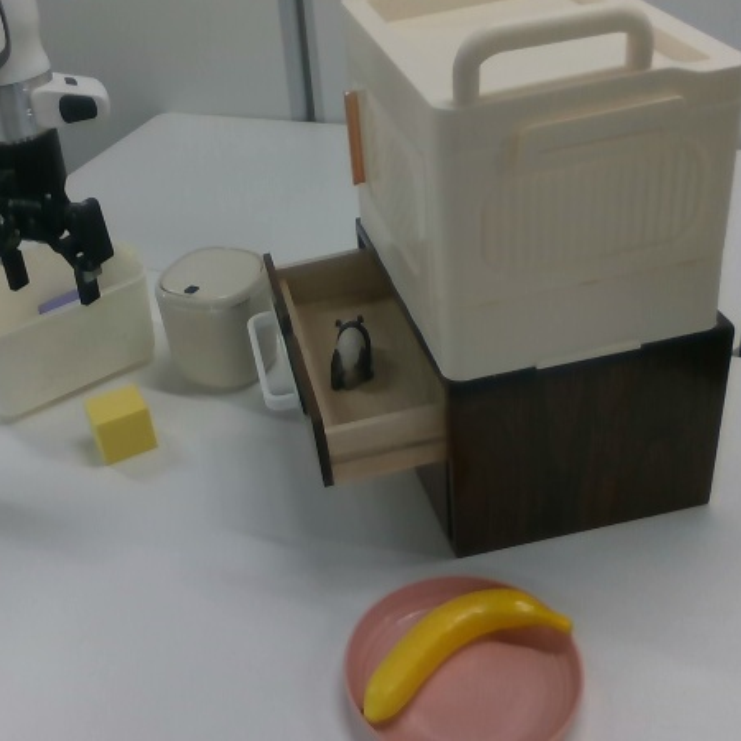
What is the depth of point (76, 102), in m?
0.867
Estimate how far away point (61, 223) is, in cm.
91.6
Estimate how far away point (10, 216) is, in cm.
92.6
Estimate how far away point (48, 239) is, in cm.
91.9
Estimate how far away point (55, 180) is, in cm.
89.9
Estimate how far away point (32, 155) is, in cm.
87.5
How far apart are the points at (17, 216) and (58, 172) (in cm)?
6.3
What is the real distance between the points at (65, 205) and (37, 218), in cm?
3.0
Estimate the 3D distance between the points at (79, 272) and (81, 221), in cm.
5.9
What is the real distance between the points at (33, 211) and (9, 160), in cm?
6.2
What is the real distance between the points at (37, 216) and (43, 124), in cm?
9.1
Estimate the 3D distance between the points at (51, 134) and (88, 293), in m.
0.151
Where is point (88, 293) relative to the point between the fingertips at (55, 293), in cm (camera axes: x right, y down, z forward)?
3.9, 0.2, -3.5
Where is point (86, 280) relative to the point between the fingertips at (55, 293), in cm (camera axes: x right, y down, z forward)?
3.9, -1.0, -4.3
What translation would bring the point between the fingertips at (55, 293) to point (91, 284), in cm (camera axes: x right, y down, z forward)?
4.3, -0.7, -4.1
